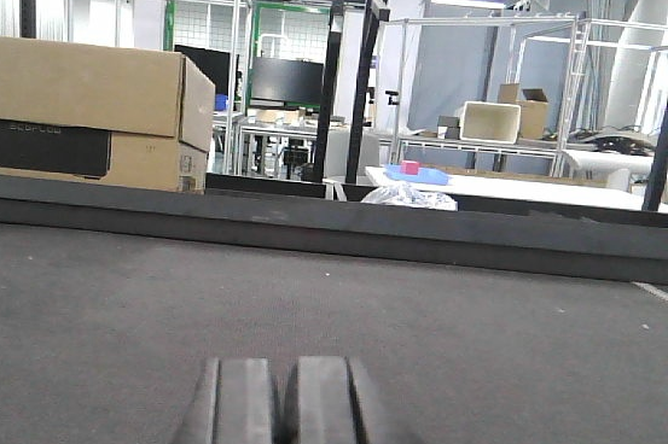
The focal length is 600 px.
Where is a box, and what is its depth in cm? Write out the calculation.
Position in the image: (22, 107)
Edge pixels: (44, 178), (57, 42)
Span in the image = sqrt((57 - 44)^2 + (178 - 42)^2) = 137 px
Physical span: about 21.0 cm
Distance = focal length * physical span / span in the image = 600 * 21.0 / 137 = 92.0 cm
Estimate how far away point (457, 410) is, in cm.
49.4
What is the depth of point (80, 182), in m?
0.93
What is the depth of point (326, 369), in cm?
10.6
